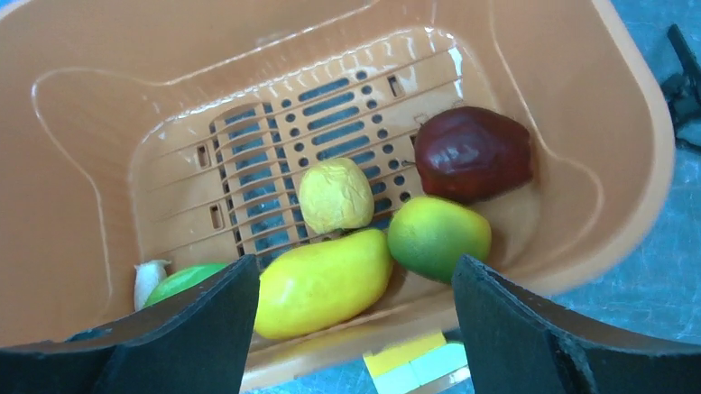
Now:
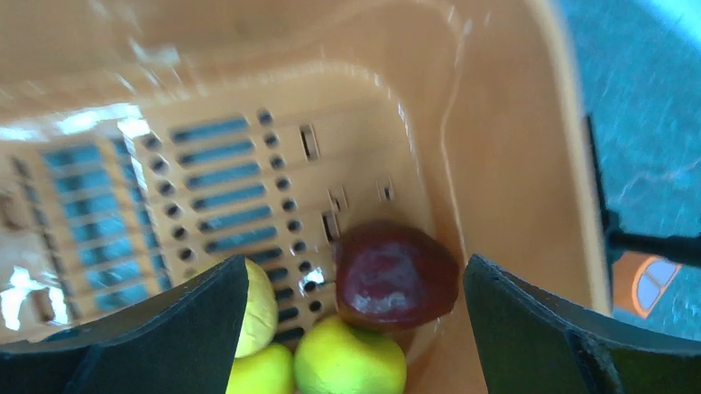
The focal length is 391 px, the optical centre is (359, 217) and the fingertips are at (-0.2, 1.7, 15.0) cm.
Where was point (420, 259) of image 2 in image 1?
[489, 122]
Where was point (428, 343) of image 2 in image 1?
[530, 234]
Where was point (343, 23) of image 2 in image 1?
out of view
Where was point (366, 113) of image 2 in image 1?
[439, 57]
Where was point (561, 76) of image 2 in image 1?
out of view
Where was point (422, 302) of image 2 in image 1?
[495, 153]
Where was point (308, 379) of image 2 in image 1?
[396, 233]
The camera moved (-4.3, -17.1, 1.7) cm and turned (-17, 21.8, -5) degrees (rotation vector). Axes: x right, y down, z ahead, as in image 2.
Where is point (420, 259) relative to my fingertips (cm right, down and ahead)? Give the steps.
In image 1: (489, 122)
Lens distortion: small
With the camera's turn undone = (489, 122) rotated by (17, -21.8, 5) degrees = (354, 1)
Disparity in y = 1 − 259 = -258 px
Pixels from centre = 1 − 217 = -216 px
Depth = (focal length × move down − pixels from centre × move ahead) / disparity = (391 × (-17.1) − (-216) × 1.7) / (-258) = (-6686.1 − (-367.2)) / (-258) = -6318.9 / (-258) = 24.5 cm
Right of the camera = (x − centre x) × depth / focal length = (420 − 359) × 24.5 / 391 = 3.8 cm
Down from the camera = (y − centre y) × depth / focal length = (259 − 217) × 24.5 / 391 = 2.6 cm
From the fingertips = (right, down, depth) − fingertips = (3.8, 2.6, 24.5) − (-0.2, 1.7, 15.0) = (4.0, 0.9, 9.5) cm
Between the fingers? no
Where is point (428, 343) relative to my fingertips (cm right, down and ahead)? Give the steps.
In image 1: (530, 234)
Lens distortion: small
With the camera's turn undone = (530, 234) rotated by (17, -21.8, 5) degrees = (376, 126)
Disparity in y = 126 − 343 = -217 px
Pixels from centre = 126 − 217 = -91 px
Depth = (focal length × move down − pixels from centre × move ahead) / disparity = (391 × (-17.1) − (-91) × 1.7) / (-217) = (-6686.1 − (-154.7)) / (-217) = -6531.4 / (-217) = 30.1 cm
Right of the camera = (x − centre x) × depth / focal length = (428 − 359) × 30.1 / 391 = 5.3 cm
Down from the camera = (y − centre y) × depth / focal length = (343 − 217) × 30.1 / 391 = 9.7 cm
From the fingertips = (right, down, depth) − fingertips = (5.3, 9.7, 30.1) − (-0.2, 1.7, 15.0) = (5.5, 8.0, 15.1) cm
Between the fingers? no
